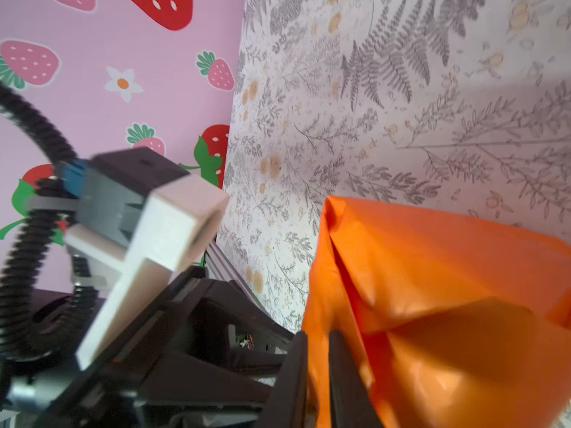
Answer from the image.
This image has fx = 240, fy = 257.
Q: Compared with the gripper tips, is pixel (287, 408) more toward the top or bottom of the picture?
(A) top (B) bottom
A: B
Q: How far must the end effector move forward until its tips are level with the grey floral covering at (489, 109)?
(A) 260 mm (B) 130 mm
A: B
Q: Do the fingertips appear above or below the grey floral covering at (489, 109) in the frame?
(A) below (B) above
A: A
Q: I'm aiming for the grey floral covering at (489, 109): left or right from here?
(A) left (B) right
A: B
